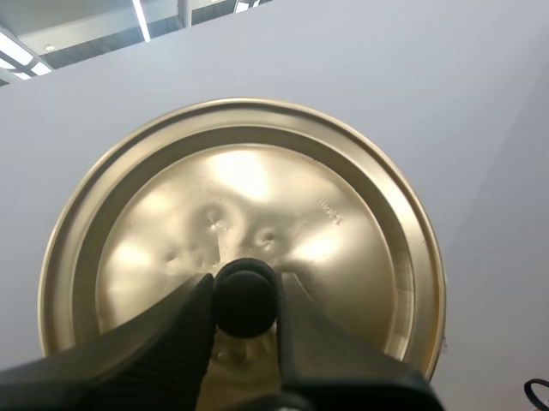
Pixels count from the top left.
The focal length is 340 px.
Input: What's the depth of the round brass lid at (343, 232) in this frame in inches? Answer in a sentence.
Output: From where the picture was taken, the round brass lid at (343, 232) is about 5.9 in away.
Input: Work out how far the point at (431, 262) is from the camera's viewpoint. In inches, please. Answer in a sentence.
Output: The point at (431, 262) has a depth from the camera of 5.5 in.
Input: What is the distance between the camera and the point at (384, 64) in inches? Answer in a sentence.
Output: From the viewpoint of this photo, the point at (384, 64) is 18.2 in away.
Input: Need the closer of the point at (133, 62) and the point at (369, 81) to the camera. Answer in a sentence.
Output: The nearer to the camera, of the point at (133, 62) and the point at (369, 81), is the point at (133, 62).
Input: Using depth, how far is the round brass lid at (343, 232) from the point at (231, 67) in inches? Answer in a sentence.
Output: The real-world distance between the round brass lid at (343, 232) and the point at (231, 67) is approximately 13.2 in.
